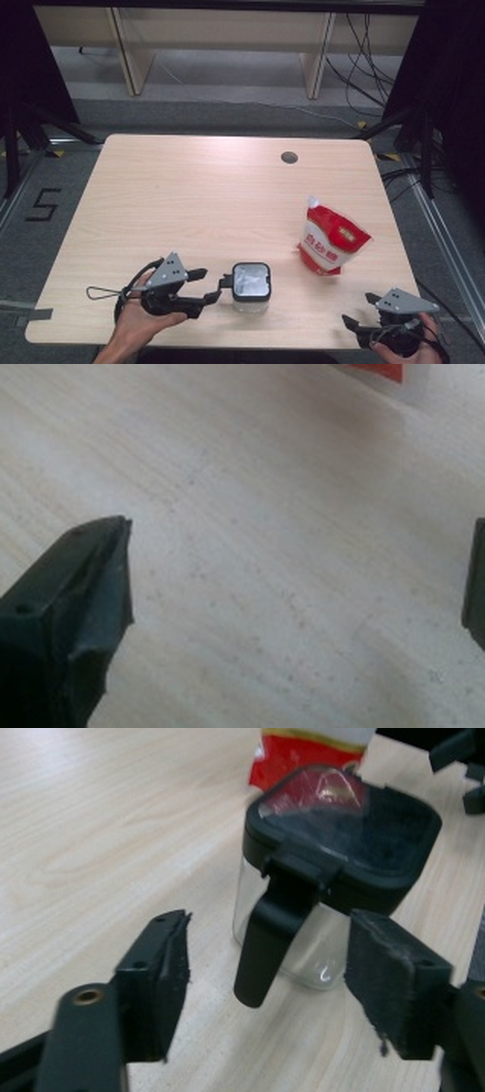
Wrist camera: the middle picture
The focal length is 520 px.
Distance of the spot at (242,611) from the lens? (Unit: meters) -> About 0.137 m.
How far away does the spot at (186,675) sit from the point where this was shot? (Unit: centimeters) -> 13.0 cm from the camera.
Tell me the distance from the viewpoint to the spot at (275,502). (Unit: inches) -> Approximately 6.0 in.
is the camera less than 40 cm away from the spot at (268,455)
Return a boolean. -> true
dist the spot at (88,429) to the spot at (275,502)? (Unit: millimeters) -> roughly 65 mm
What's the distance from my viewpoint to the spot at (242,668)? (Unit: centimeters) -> Estimated at 13.1 cm.
